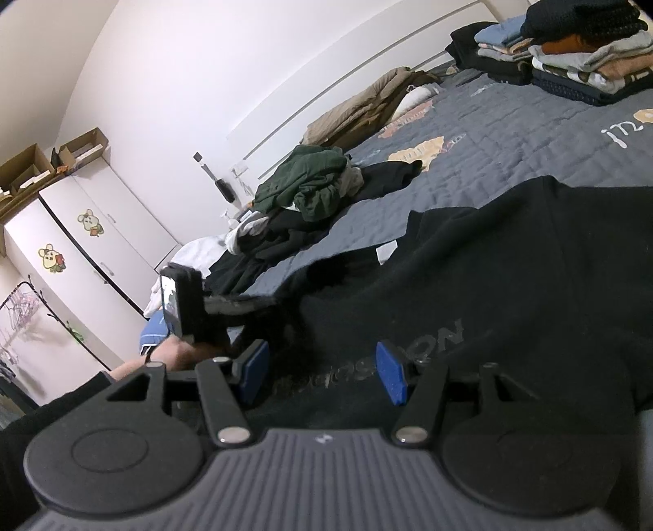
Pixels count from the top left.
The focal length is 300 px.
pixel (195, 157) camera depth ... 6.2 ft
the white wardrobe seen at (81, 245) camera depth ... 5.5 ft
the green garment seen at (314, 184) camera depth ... 2.2 ft
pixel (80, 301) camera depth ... 5.2 ft
